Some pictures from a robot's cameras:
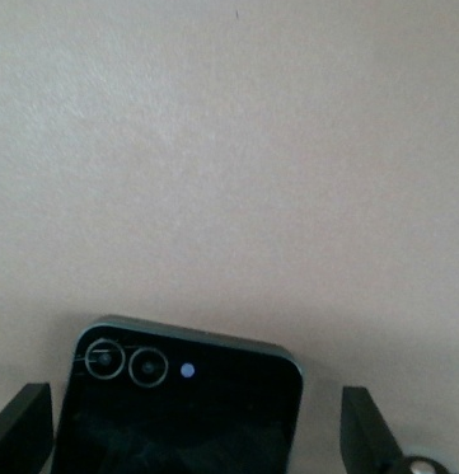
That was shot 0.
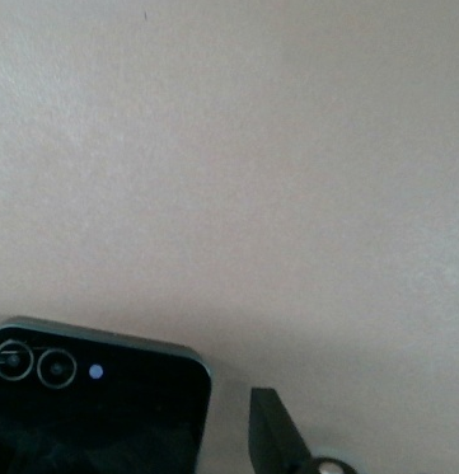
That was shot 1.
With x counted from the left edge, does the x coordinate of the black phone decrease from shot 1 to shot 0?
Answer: no
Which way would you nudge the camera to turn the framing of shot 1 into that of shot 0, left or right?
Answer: left
